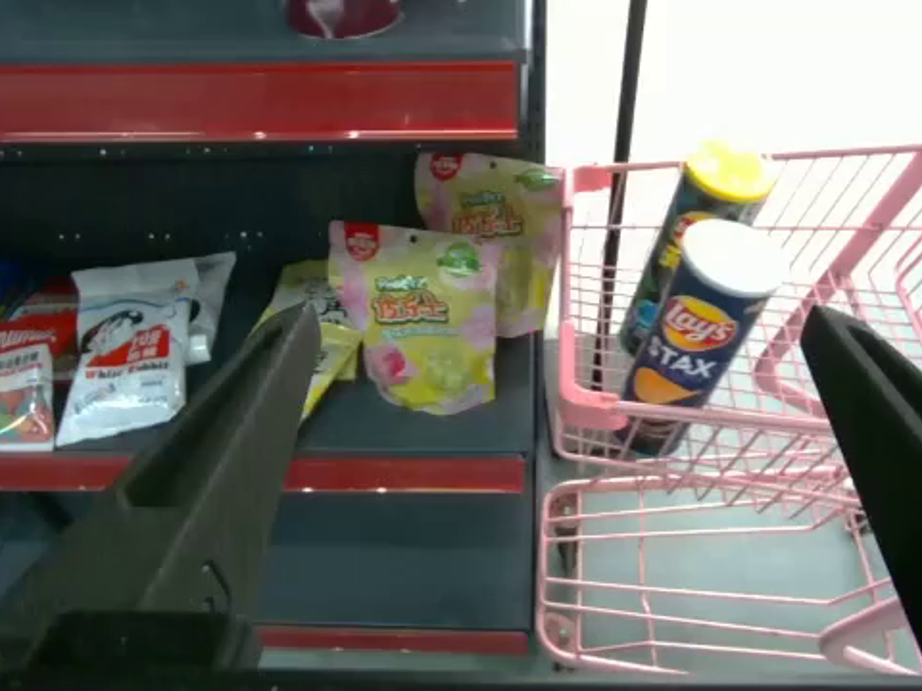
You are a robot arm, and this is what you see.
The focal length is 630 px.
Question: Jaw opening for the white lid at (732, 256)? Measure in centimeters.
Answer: 6.8 cm

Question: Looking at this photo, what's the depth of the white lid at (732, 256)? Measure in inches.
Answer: 16.0 in

